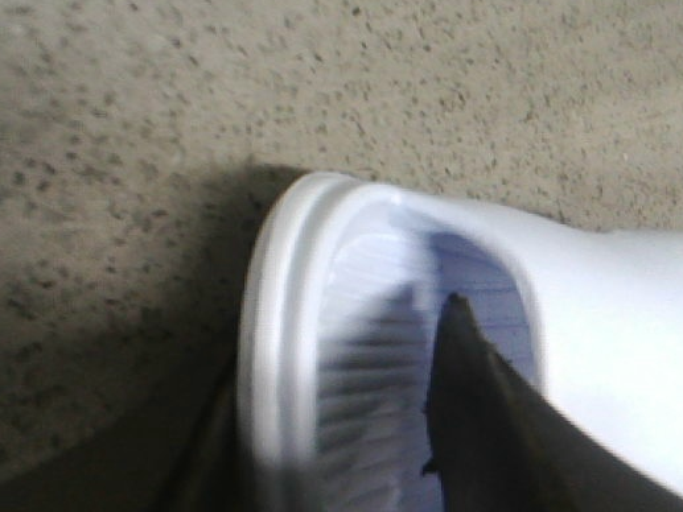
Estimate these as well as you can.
Between the spot at (675, 90) and the spot at (570, 511), which is further from where the shot was taken?
the spot at (675, 90)
Which is the more faraway one, the spot at (560, 487) or the spot at (44, 180)?
the spot at (44, 180)
From the camera's viewpoint, is the spot at (400, 351) closer in than the spot at (674, 176)? Write 1 for yes and 0 for no.
1
